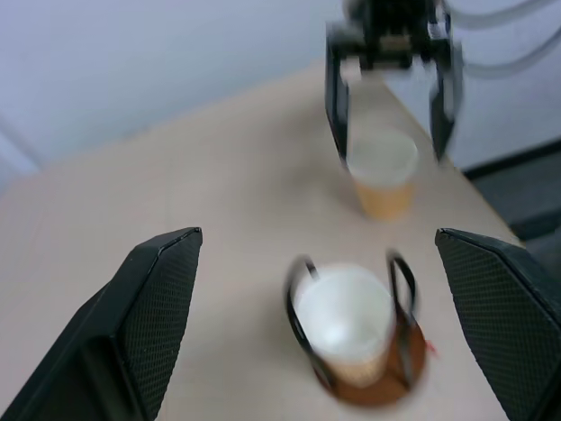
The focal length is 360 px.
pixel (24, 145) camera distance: 89.6 centimetres
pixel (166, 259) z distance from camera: 7.7 centimetres
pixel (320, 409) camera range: 30.8 centimetres
